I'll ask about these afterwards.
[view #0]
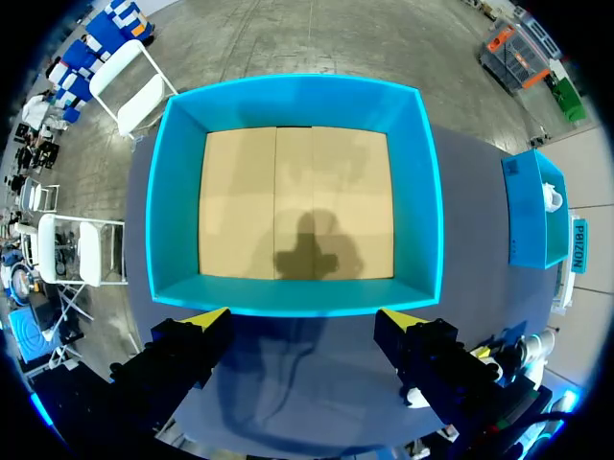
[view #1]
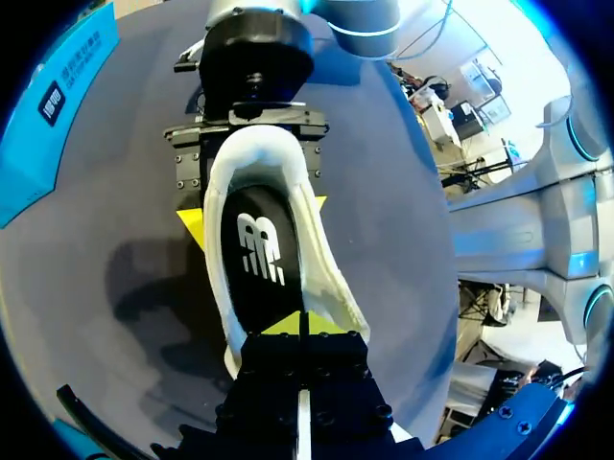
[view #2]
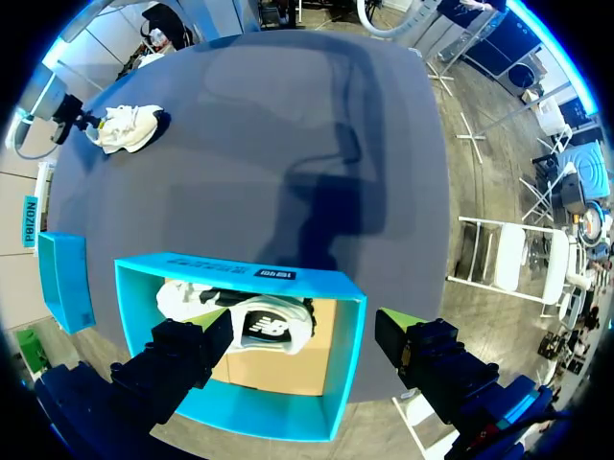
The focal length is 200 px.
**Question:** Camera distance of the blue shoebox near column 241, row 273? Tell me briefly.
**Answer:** Approximately 26.5 cm.

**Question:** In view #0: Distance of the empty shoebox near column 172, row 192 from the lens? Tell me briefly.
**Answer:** 25.3 cm from the camera.

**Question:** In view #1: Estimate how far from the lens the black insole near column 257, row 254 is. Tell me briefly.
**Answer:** It's roughly 14.7 cm from the lens.

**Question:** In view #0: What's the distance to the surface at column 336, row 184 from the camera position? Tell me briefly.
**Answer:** Approximately 34.0 cm.

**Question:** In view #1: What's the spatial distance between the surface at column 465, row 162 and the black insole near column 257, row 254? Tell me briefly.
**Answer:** Close to 291.5 cm.

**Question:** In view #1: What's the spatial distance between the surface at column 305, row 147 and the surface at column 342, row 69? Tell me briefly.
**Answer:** Around 27.2 cm, point to point.

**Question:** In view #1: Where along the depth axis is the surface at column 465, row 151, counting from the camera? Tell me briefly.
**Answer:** The camera is 186.7 cm from the surface at column 465, row 151.

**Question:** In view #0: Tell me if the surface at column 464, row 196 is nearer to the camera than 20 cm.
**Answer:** No

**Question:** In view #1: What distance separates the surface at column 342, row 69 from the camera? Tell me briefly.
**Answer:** 27.8 cm, roughly.

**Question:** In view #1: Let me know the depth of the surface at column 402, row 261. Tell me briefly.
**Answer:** Somewhere near 26.0 cm.

